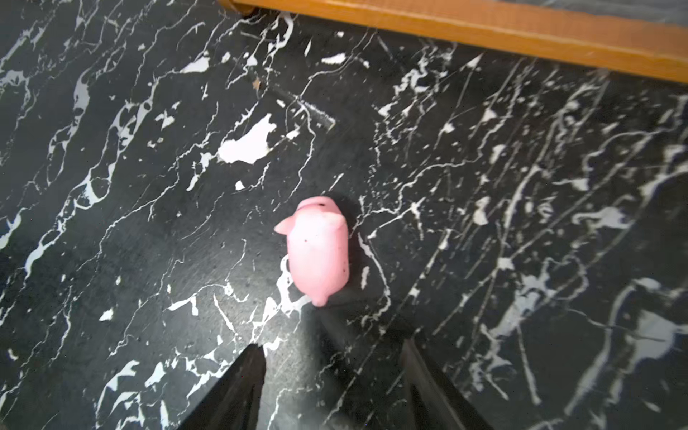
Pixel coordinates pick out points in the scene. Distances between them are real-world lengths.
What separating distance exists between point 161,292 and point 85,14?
22.5 centimetres

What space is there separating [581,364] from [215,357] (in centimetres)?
17.6

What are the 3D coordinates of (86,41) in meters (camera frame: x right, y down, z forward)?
(-0.194, -0.129, 0.188)

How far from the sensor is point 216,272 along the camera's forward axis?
0.457 ft

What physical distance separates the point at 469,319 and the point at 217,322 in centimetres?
13.2

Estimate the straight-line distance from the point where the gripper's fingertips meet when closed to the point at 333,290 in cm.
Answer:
2.4

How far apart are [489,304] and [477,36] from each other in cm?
12.4

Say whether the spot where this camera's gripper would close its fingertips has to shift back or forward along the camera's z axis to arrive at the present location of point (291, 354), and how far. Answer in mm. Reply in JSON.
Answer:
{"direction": "forward", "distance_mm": 30}

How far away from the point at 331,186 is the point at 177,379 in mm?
131

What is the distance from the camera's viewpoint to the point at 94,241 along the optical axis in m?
0.156

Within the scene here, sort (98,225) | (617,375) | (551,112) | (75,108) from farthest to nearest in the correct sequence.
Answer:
(75,108) > (98,225) > (551,112) > (617,375)

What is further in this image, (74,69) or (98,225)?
(74,69)

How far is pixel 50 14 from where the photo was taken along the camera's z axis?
0.200 meters

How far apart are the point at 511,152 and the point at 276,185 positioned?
0.130 metres

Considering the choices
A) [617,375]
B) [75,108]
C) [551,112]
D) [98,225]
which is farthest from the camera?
[75,108]

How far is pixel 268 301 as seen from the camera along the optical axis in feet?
0.433

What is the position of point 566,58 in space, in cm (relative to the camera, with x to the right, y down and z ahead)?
(11.0, -7.0, 11.3)

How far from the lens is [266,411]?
0.122 m

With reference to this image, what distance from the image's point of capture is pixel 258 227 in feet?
0.460

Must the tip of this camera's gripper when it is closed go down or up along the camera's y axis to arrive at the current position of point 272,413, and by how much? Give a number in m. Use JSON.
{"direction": "down", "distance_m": 0.042}

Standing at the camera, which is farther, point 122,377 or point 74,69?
point 74,69

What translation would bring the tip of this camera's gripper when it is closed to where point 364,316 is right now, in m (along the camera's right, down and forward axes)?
(0.015, -0.004, 0.028)

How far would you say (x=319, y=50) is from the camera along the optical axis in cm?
15.5

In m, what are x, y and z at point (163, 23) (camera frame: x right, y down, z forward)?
(-0.127, -0.136, 0.179)

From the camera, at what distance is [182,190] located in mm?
152

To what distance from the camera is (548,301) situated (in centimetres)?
11.2

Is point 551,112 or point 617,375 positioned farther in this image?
point 551,112
